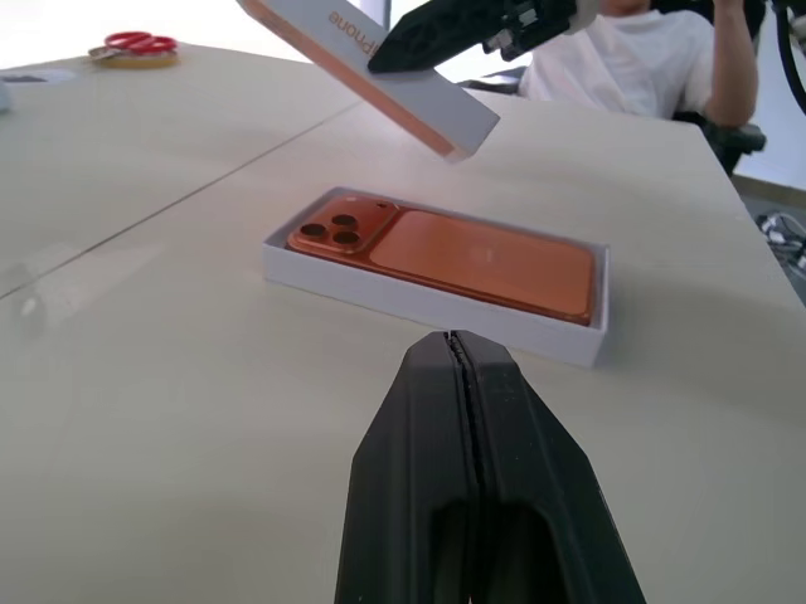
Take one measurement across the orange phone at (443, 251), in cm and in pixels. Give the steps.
Physical span ≈ 16.0 cm
Edges: (305, 218), (593, 288)
Span in the image = √((593 − 305)² + (288 − 218)²) = 296 px
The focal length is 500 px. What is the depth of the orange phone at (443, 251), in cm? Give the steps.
Distance from the camera = focal length × physical span ÷ span in the image = 500 × 16.0 ÷ 296 = 27.0 cm
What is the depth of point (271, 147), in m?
0.455
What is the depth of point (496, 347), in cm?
8.4
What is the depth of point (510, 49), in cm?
24.8
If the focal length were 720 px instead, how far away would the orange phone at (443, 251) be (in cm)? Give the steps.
Distance from the camera = focal length × physical span ÷ span in the image = 720 × 16.0 ÷ 296 = 38.9 cm
